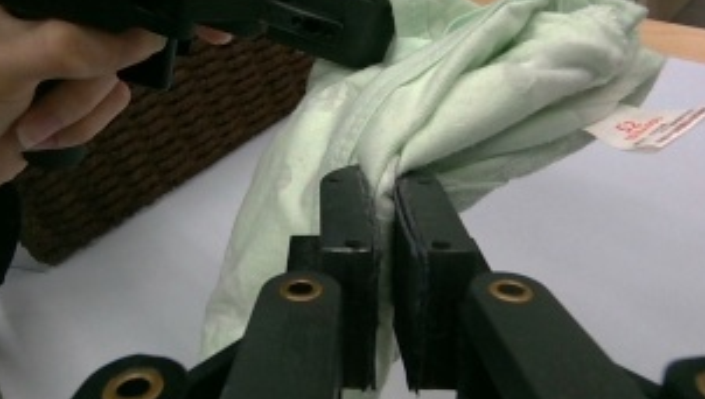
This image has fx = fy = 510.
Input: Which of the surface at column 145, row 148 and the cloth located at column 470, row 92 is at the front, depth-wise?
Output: cloth located at column 470, row 92
